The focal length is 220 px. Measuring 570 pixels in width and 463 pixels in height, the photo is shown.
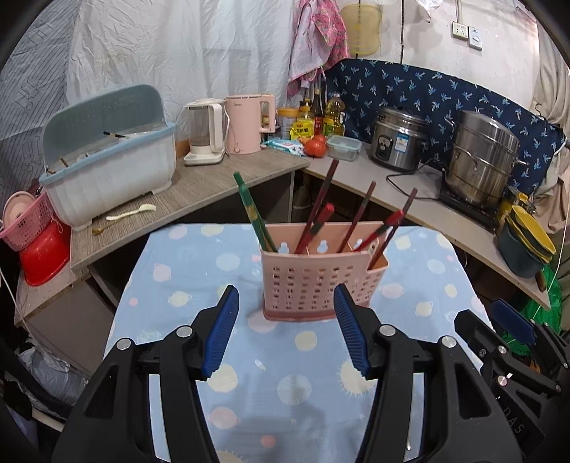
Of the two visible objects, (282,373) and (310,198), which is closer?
(282,373)

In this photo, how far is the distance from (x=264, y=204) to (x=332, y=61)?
0.955m

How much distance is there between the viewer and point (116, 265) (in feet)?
1.454

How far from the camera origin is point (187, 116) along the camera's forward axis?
2.322 ft

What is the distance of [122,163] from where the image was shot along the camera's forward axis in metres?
0.396

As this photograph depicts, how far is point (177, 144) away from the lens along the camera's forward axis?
29.04 inches

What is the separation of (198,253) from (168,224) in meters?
0.136

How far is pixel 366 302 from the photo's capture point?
34.5 centimetres

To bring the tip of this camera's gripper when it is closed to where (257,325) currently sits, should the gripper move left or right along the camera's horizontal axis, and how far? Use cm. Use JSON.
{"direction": "left", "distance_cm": 4.4}

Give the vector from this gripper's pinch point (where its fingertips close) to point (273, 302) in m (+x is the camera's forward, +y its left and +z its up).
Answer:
(0.182, 0.017, -0.071)

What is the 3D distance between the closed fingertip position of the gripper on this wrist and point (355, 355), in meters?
0.064

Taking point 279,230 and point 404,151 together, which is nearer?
point 279,230

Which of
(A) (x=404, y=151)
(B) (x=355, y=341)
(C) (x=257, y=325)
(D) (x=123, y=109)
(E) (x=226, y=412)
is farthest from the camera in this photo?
(A) (x=404, y=151)

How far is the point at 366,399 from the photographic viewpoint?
0.742ft

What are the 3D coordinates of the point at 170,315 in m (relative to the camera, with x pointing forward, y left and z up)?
(0.318, 0.196, -0.144)

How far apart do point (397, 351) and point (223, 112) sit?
77.0 centimetres

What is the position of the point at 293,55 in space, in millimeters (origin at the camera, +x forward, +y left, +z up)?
(885, -43, 931)

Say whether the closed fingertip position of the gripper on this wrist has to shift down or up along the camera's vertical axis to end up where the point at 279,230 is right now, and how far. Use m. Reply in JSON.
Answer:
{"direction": "up", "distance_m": 0.036}

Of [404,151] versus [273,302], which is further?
[404,151]

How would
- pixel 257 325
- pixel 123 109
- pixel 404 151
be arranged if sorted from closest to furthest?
pixel 257 325 < pixel 123 109 < pixel 404 151

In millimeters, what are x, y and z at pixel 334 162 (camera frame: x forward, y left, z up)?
(263, -62, 87)

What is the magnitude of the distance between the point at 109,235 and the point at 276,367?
0.445 meters

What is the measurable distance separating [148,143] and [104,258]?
30.3cm

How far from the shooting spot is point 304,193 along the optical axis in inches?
38.17

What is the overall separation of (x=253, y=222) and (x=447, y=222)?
644 mm

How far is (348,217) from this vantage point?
88.1 centimetres

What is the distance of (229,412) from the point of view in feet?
0.695
